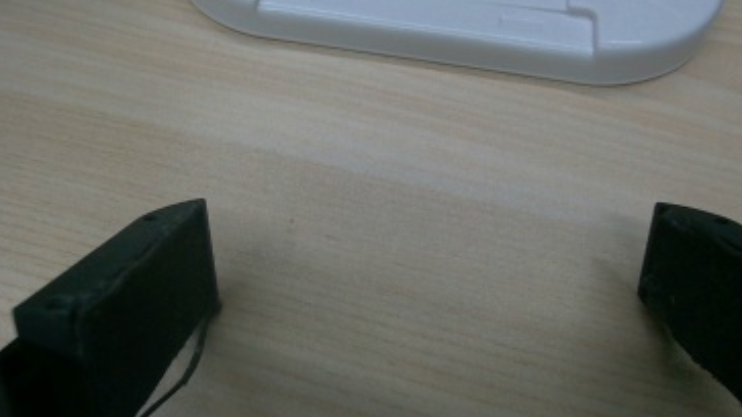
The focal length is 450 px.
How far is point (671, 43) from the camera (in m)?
0.12
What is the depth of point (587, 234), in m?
0.10
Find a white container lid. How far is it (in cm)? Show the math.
Pixel: (577, 11)
Edges: (205, 12), (716, 12)
Size in the image = 716 - 205 = 511 px
Real size ≈ 14.6 cm
Distance = focal length × real size / size in the image = 450 × 14.6 / 511 = 12.9 cm
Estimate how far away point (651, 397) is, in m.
0.09
